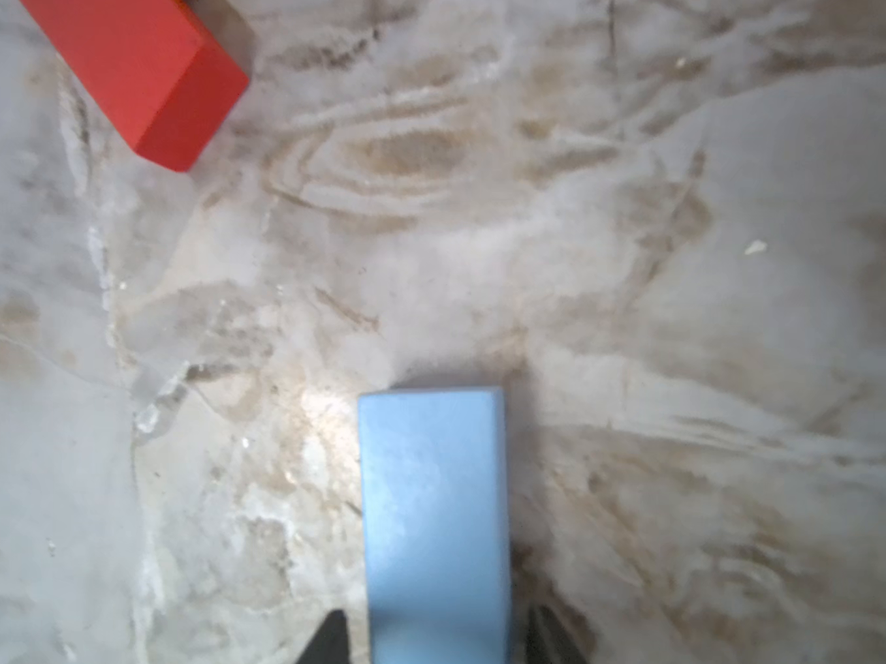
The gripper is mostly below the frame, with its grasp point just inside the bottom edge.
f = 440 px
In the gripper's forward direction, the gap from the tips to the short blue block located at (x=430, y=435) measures 0.008m.
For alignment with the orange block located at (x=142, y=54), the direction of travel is left.
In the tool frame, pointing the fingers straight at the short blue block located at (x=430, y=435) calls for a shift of 0.003m left and 0.042m up.
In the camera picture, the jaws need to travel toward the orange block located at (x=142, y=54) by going up.
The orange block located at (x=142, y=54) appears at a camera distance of 0.099m.
